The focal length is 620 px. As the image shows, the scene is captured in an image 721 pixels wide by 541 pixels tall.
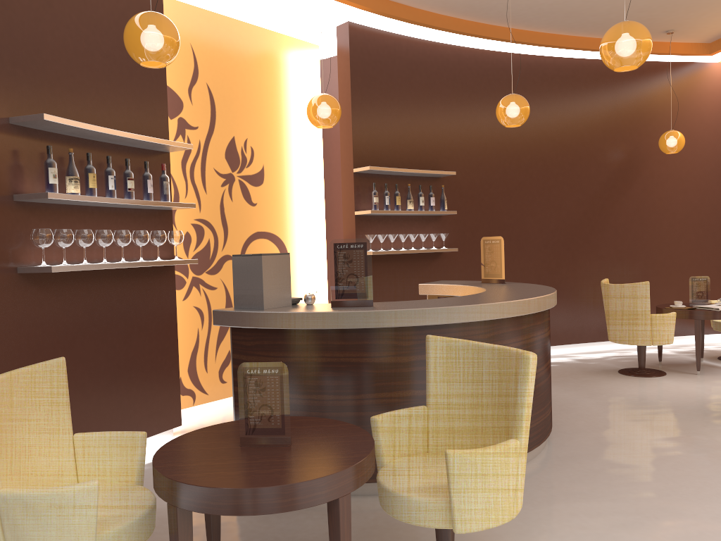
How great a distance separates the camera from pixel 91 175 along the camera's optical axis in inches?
158

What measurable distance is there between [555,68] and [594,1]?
131cm

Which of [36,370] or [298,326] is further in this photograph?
[298,326]

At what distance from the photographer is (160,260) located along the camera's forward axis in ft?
15.0

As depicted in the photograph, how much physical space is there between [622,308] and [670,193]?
9.21 ft

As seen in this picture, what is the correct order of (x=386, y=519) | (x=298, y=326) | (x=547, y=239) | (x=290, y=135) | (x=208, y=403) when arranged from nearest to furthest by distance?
1. (x=386, y=519)
2. (x=298, y=326)
3. (x=208, y=403)
4. (x=290, y=135)
5. (x=547, y=239)

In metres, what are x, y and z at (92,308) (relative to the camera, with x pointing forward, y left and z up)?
(4.19, 1.80, -0.26)

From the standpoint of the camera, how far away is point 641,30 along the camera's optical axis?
3.69 meters

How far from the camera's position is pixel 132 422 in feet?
14.8

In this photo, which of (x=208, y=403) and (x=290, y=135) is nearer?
(x=208, y=403)

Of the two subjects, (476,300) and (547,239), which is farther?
(547,239)

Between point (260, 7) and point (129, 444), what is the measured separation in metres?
4.85

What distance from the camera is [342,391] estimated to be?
3.62m

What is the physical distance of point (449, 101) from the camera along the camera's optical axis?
7335 millimetres

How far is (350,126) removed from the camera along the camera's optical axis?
6516 mm

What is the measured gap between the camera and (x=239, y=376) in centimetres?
252

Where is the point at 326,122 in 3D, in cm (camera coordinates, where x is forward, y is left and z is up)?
(528, 29, 125)

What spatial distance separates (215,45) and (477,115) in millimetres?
3187

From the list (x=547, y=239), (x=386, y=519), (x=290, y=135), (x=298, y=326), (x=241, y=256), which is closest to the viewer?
(x=386, y=519)

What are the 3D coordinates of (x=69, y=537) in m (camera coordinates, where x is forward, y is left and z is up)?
(2.15, 1.00, -0.92)

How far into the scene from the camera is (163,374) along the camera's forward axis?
4.78m

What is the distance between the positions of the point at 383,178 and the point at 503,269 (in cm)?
195

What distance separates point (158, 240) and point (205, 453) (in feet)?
8.03
